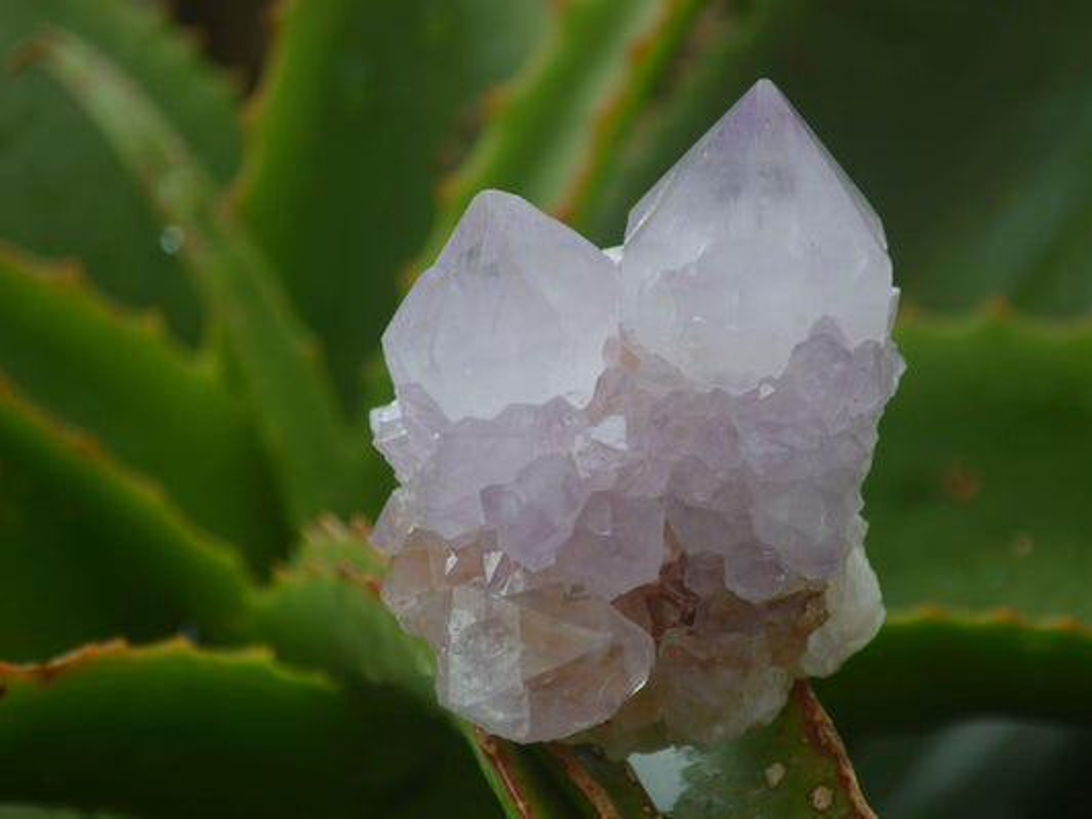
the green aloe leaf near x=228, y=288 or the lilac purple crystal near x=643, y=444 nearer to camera lilac purple crystal
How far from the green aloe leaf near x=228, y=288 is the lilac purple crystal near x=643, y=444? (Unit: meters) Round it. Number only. 0.12
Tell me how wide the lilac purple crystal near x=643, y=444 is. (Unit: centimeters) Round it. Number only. 5
